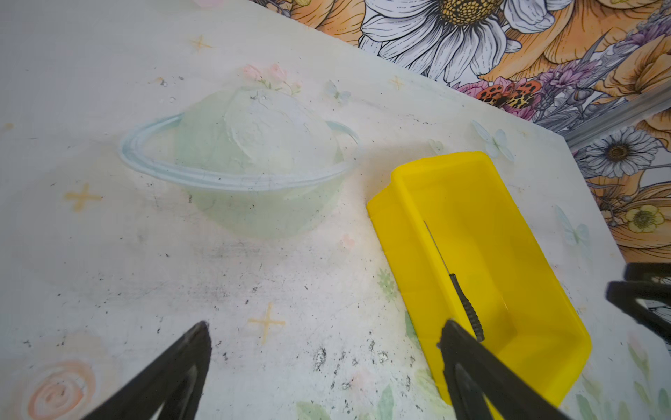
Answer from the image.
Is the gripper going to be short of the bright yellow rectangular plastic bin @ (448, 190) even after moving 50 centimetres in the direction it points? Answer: No.
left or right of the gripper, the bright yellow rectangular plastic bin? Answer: That's right.
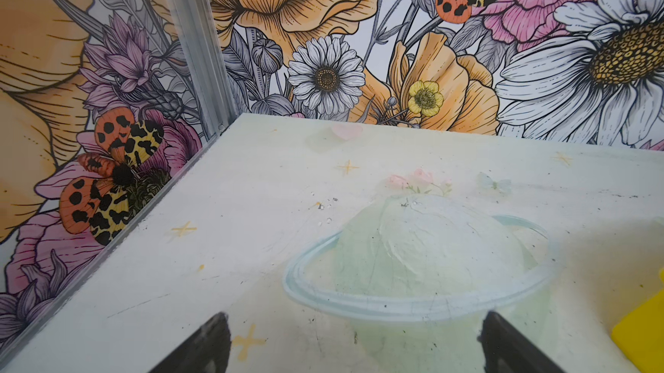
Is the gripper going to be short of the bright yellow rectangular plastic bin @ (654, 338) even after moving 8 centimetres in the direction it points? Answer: No.
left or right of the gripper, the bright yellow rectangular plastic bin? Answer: That's right.
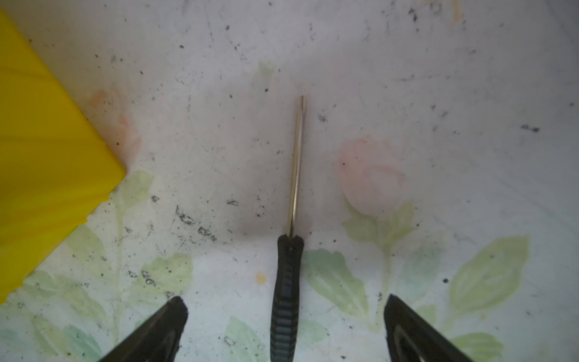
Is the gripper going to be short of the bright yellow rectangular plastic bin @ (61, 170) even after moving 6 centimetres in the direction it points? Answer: No.
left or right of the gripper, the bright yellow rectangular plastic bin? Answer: That's left.
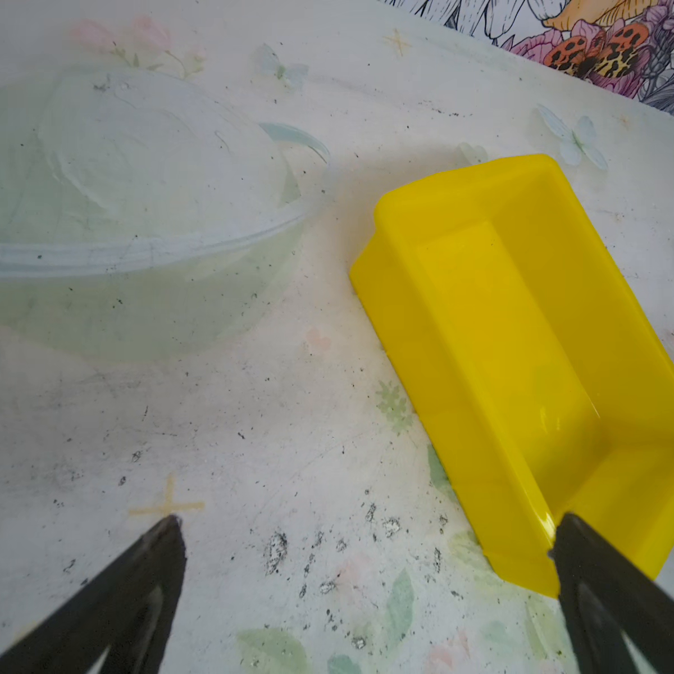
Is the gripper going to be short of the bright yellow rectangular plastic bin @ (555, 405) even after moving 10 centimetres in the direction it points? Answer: Yes.
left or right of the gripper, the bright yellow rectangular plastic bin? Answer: That's right.
